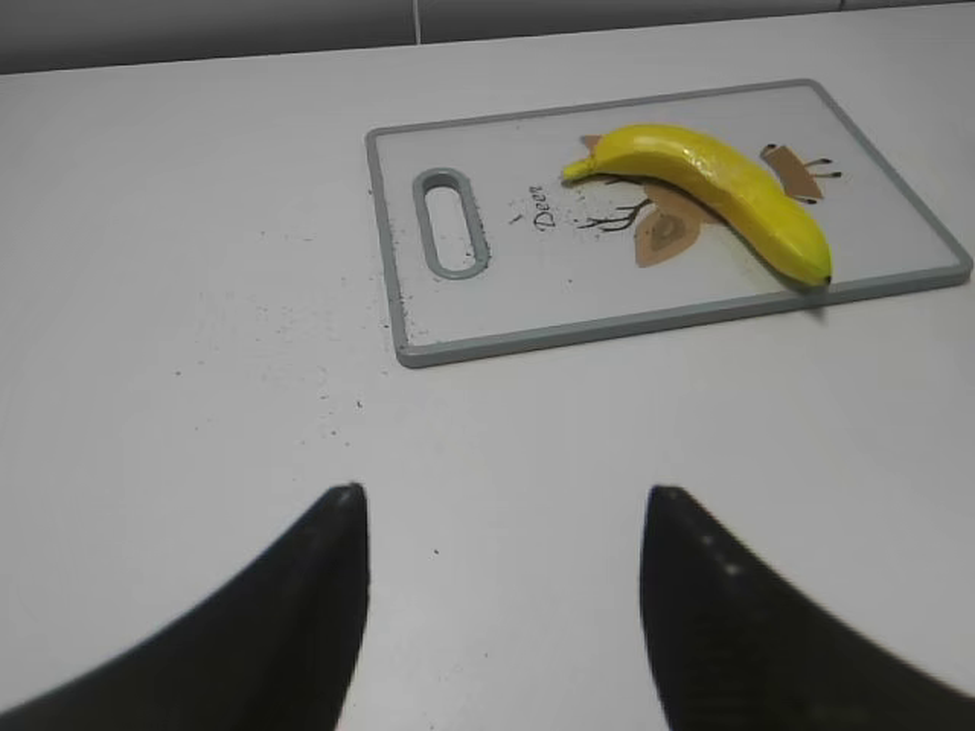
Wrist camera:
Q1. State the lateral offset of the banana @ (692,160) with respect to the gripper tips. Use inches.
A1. right 4.9

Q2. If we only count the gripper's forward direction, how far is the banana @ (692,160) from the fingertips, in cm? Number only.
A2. 39.6

